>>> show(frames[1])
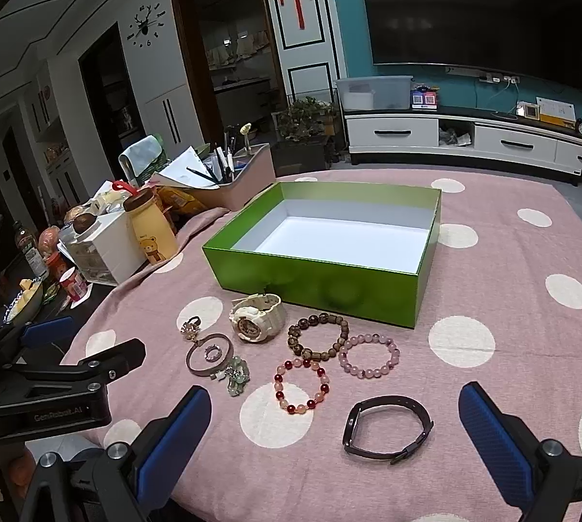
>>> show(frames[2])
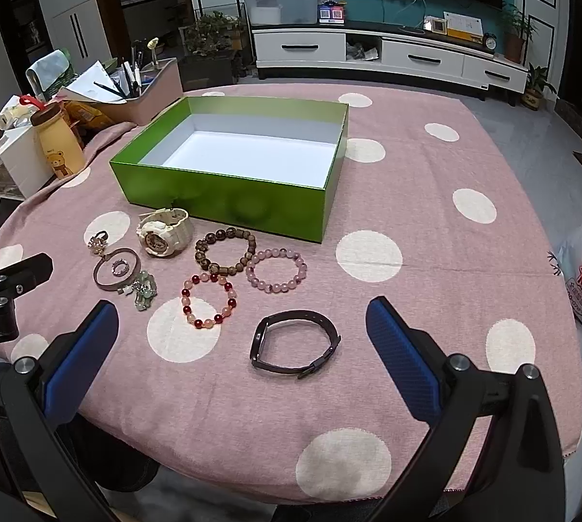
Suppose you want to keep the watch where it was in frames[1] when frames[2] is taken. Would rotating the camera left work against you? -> No.
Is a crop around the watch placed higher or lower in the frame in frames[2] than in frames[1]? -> Higher.
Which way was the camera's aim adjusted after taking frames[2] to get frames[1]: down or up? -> Up.
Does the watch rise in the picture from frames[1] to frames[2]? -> Yes.
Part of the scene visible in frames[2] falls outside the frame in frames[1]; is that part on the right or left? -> Right.
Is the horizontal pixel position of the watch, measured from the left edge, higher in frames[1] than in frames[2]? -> Yes.
